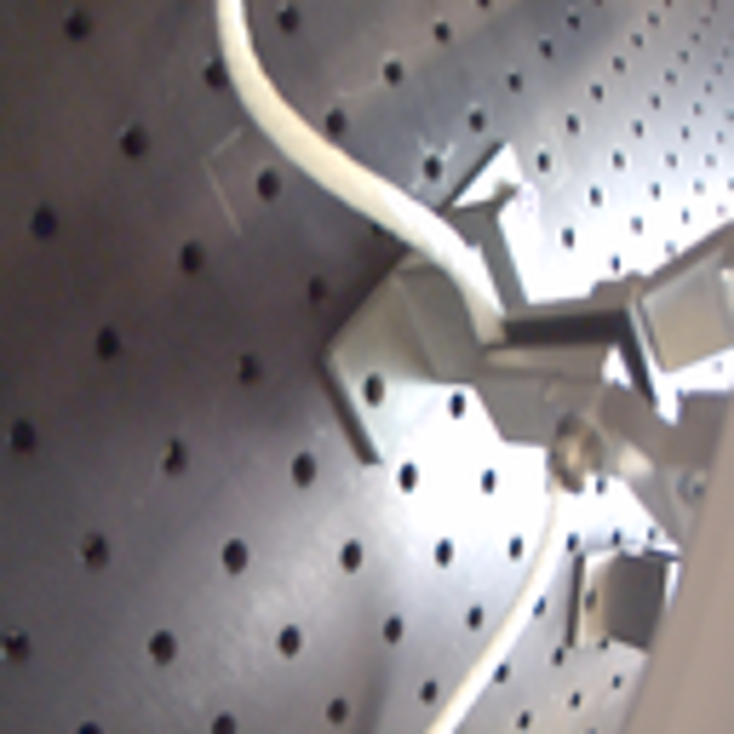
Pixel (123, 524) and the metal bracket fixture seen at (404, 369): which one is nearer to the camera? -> pixel (123, 524)
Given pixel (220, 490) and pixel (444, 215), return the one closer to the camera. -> pixel (220, 490)
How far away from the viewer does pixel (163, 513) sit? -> 0.13m
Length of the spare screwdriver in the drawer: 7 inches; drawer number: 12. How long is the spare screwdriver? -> The spare screwdriver is 7 inches long.
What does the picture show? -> A blurry close-up of a metal surface with rows of round holes, with angular metal pieces and pale cables on it.
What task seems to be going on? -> It isn't clear, but it may involve working with the cable and the metal fixture.
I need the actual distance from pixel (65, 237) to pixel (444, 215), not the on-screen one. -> 0.10m
